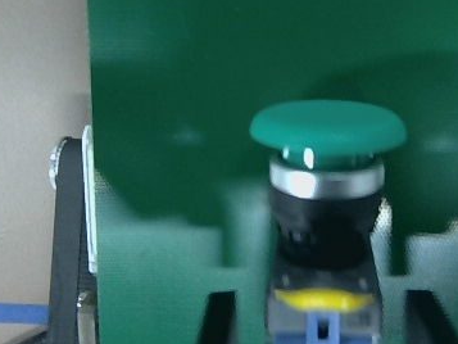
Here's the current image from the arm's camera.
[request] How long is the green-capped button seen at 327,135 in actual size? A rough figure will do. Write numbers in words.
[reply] four centimetres
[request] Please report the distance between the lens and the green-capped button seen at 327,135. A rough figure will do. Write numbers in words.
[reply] fifteen centimetres
